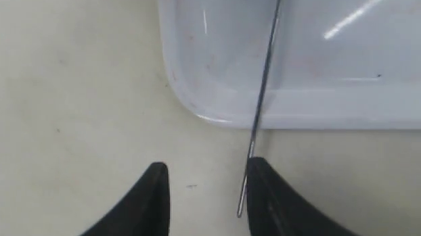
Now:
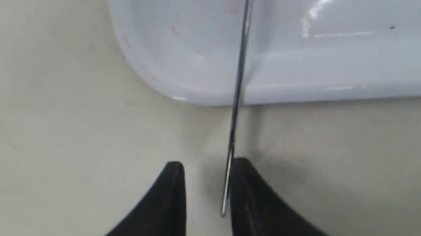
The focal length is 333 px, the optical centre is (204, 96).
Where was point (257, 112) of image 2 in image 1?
[271, 135]
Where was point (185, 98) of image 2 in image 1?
[215, 121]
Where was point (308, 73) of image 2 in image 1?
[313, 107]
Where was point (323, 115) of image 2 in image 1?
[324, 140]
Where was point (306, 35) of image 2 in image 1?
[313, 78]
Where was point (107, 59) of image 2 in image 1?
[154, 86]
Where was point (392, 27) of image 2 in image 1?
[380, 75]
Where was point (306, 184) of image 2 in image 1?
[309, 195]
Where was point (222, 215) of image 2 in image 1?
[238, 215]
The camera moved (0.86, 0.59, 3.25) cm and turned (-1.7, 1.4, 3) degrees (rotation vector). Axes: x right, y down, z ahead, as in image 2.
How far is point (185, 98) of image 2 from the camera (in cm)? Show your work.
Same point in image 1: (215, 121)
Lens distortion: small
With the camera's turn undone = (215, 121) rotated by (1.7, -1.4, -3) degrees = (208, 111)
Disparity in x = 208 - 185 = 23 px
Pixels from centre = 208 - 204 = 4 px
Depth = (focal length × move right - pixels from centre × move ahead) / disparity = (333 × 0.86 - 4 × 3.25) / 23 = (286.38 - 13) / 23 = 273.38 / 23 = 11.9 cm
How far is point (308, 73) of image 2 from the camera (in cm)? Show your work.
Same point in image 1: (313, 107)
Lens distortion: small
With the camera's turn undone = (313, 107) rotated by (1.7, -1.4, -3) degrees = (304, 92)
Disparity in y = 92 - 73 = 19 px
Pixels from centre = 92 - 96 = -4 px
Depth = (focal length × move down - pixels from centre × move ahead) / disparity = (333 × 0.59 - (-4) × 3.25) / 19 = (196.47 - (-13)) / 19 = 209.47 / 19 = 11.0 cm
